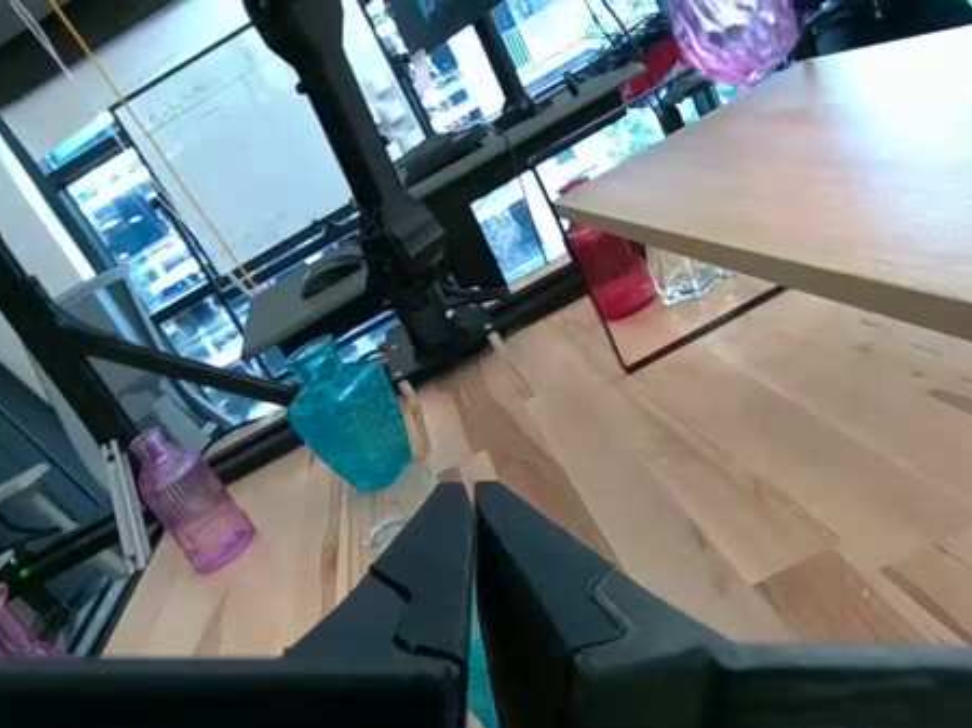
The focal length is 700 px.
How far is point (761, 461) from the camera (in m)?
0.38
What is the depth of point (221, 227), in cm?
336.1
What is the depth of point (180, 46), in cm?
307.5
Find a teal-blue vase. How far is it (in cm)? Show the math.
Position in the image: (344, 409)
Edge pixels: (292, 355), (405, 468)
Size in pixels = √((405 - 292)² + (468 - 355)²) = 160 px
Real size ≈ 13.3 cm
Depth = focal length × real size / size in pixels = 700 × 13.3 / 160 = 58.2 cm
